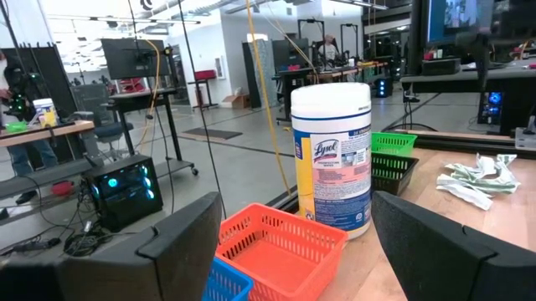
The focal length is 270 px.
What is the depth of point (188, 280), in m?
0.08
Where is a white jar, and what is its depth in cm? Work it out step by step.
Pixel: (330, 155)
Edge pixels: (296, 160), (371, 160)
Size in the image = 371 - 296 = 75 px
Physical size: about 10.0 cm
Depth = focal length * physical size / size in the image = 270 * 10.0 / 75 = 36.0 cm
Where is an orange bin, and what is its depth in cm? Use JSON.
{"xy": [280, 246], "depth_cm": 37.9}
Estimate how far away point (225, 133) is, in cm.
414.0
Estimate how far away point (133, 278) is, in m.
0.05
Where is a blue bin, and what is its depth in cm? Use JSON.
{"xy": [224, 283], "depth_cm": 27.5}
